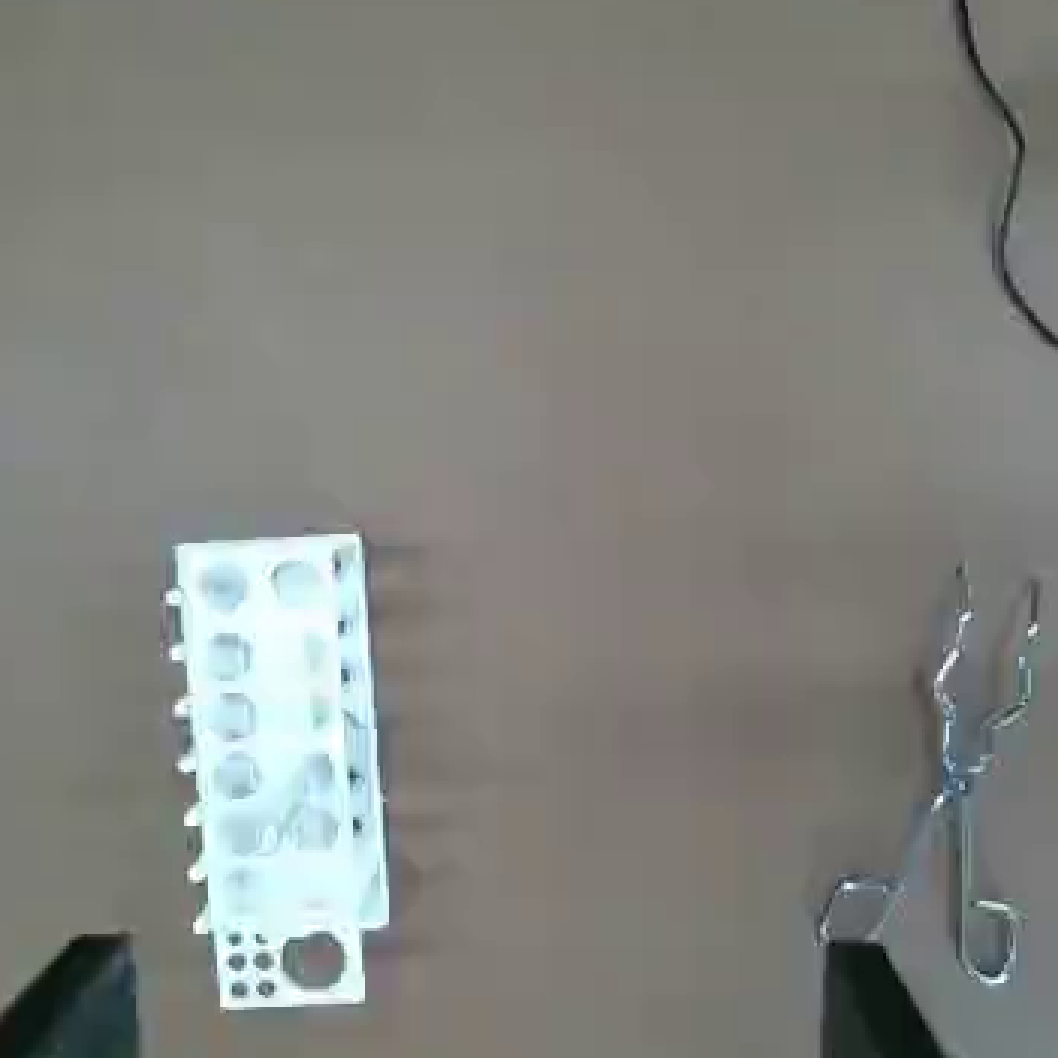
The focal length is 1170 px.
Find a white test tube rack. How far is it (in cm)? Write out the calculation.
Position in the image: (275, 767)
Opposite edges: (262, 536), (298, 1005)
Span in pixels = sqrt((298 - 262)^2 + (1005 - 536)^2) = 470 px
Actual span: about 22.7 cm
Depth = focal length * actual span / span in pixels = 1170 * 22.7 / 470 = 56.5 cm
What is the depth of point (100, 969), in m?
0.129
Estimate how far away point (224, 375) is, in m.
0.626
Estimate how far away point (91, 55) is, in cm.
61.0
